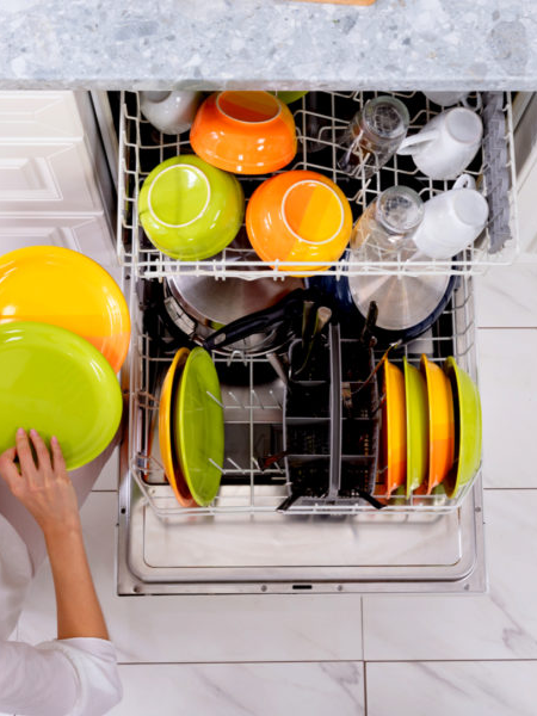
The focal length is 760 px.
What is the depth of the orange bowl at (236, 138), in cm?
96.8
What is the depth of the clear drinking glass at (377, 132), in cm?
99.9
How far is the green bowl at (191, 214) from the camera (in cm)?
98.6
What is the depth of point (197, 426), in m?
1.116
